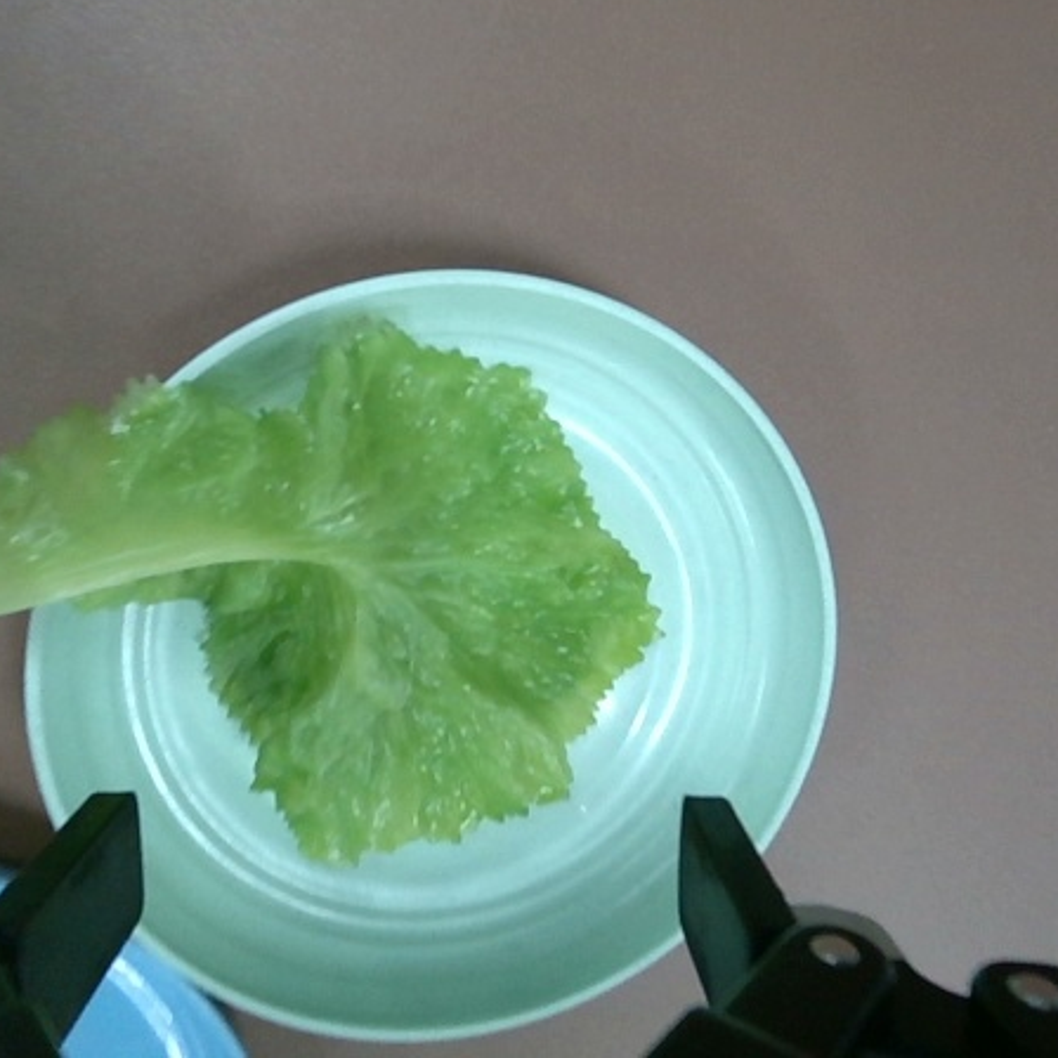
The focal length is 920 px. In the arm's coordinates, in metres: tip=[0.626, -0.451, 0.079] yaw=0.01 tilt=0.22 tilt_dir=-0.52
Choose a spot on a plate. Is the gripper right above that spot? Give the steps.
Plate: at (742, 541)
Where the gripper would land: (378, 713)
Offset right in the image ~ 0.097 m
Offset up in the image ~ 0.034 m
Image right, in the arm's axes = (cos(yaw), sin(yaw)) = (cos(0.01), sin(0.01)) = (1.000, 0.010)
Image up, in the arm's axes = (-sin(yaw), cos(yaw)) = (-0.010, 1.000)
Move = offset right * image right + offset up * image up = 0.097 * (1.000, 0.010) + 0.034 * (-0.010, 1.000) = (0.097, 0.035) m
Target = tip + move = (0.626, -0.451) + (0.097, 0.035) = (0.723, -0.416) m
Length of the move = sqrt(0.097**2 + 0.035**2) = 0.103 m
Lined up (within 0.02 m)? 0.103 >= 0.02, so no
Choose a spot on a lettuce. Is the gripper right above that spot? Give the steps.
Lettuce: at (390, 612)
Where the gripper would land: (378, 713)
Offset right in the image ~ 0.004 m
Offset up in the image ~ 0.024 m
Image right, in the arm's axes = (cos(yaw), sin(yaw)) = (cos(0.01), sin(0.01)) = (1.000, 0.010)
Image up, in the arm's axes = (-sin(yaw), cos(yaw)) = (-0.010, 1.000)
Move = offset right * image right + offset up * image up = 0.004 * (1.000, 0.010) + 0.024 * (-0.010, 1.000) = (0.004, 0.024) m
Target = tip + move = (0.626, -0.451) + (0.004, 0.024) = (0.630, -0.427) m
Length of the move = sqrt(0.004**2 + 0.024**2) = 0.024 m
Lined up (within 0.02 m)? 0.024 >= 0.02, so no
